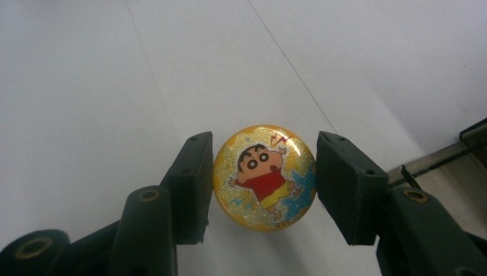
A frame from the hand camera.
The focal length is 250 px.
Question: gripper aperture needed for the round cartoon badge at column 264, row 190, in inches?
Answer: 1.4 inches

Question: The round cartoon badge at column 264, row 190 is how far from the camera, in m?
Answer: 0.084 meters

